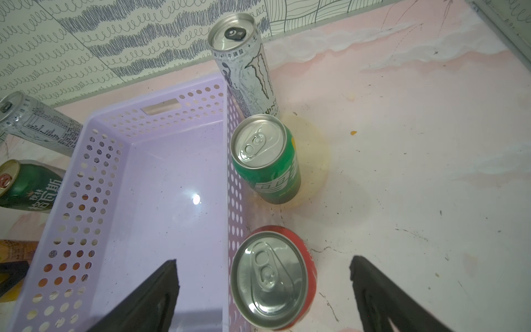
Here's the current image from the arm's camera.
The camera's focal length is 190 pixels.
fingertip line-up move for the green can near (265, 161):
right by 1 millimetre, up by 16 millimetres
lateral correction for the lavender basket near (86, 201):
left
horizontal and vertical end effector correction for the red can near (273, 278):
right by 6 millimetres, down by 35 millimetres
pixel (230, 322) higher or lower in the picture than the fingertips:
lower
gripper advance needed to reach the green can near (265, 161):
84 millimetres
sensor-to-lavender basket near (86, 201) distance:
285 millimetres
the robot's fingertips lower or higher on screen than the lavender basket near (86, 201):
lower
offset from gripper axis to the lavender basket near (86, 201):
left by 273 millimetres, down by 90 millimetres
